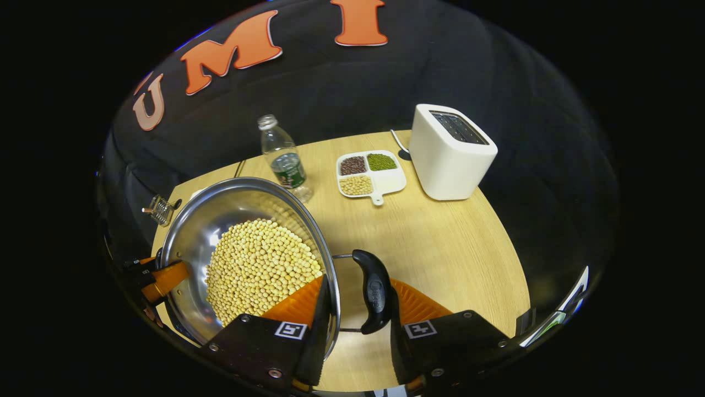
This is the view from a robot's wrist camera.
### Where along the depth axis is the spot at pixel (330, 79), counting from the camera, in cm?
about 36.5 cm

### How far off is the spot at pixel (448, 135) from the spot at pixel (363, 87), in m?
about 0.334 m

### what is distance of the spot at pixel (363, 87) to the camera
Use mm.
about 400 mm

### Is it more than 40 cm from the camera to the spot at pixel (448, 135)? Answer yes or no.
no

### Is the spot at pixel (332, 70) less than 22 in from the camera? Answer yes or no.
yes

